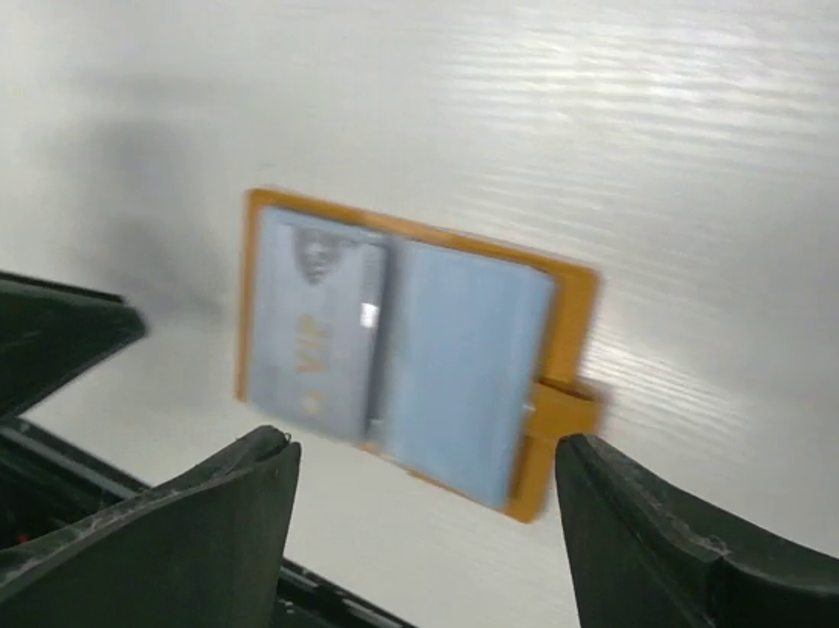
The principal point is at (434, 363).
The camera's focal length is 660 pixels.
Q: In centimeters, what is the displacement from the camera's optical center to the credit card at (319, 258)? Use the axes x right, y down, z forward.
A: (-4.8, -4.4, 27.5)
